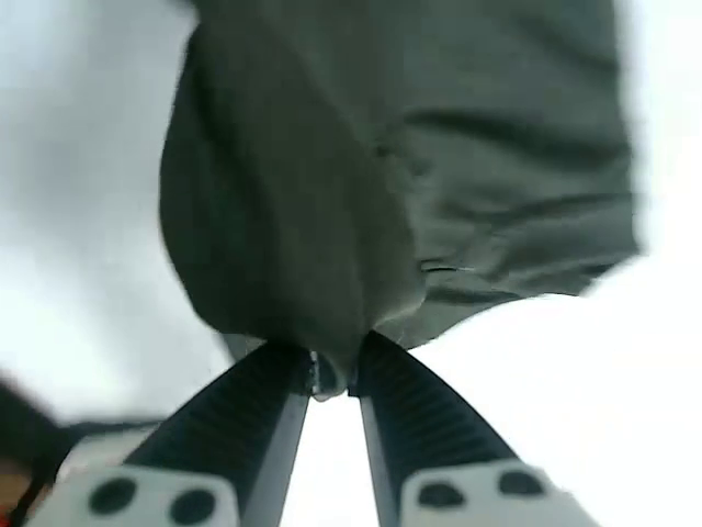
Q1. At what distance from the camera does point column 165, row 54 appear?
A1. 188 millimetres.

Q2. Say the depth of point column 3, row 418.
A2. 256 millimetres.

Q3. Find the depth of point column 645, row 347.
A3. 243 millimetres.

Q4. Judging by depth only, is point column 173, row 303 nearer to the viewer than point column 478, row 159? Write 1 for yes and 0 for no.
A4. 0

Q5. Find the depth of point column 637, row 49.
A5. 186 millimetres.

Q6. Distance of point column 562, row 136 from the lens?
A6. 193 millimetres.

